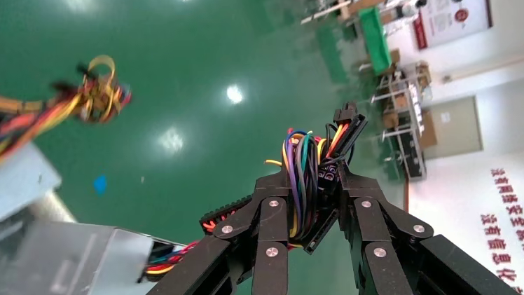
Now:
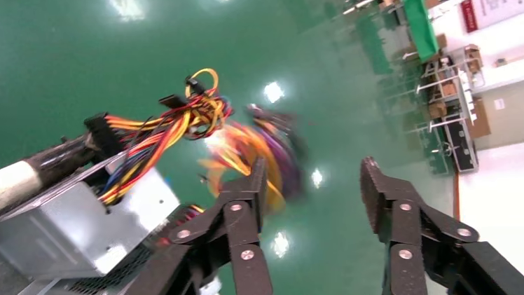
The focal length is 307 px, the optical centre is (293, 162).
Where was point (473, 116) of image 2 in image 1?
[422, 128]
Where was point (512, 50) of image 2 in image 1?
[456, 69]
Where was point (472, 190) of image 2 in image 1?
[420, 197]
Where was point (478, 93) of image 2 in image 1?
[427, 106]
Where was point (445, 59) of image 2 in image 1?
[398, 73]
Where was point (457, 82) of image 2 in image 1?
[407, 95]
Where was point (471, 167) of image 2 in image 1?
[419, 175]
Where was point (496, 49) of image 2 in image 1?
[443, 67]
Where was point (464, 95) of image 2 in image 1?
[413, 108]
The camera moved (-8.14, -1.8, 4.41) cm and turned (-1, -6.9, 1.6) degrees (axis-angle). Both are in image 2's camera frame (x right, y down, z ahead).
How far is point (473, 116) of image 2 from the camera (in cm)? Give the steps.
In image 1: (422, 128)
Lens distortion: small
Without the rotation = (422, 128) rotated by (1, 6.9, -1.6) degrees = (467, 116)
Shift in x = 467 - 473 = -6 px, too small to triangulate
Estimated depth ~ 482.5 cm
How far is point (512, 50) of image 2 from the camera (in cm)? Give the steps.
In image 1: (456, 69)
Lens distortion: small
Without the rotation = (456, 69) rotated by (1, 6.9, -1.6) degrees = (505, 50)
Shift in x = 505 - 512 = -7 px, too small to triangulate
Estimated depth ~ 496.7 cm
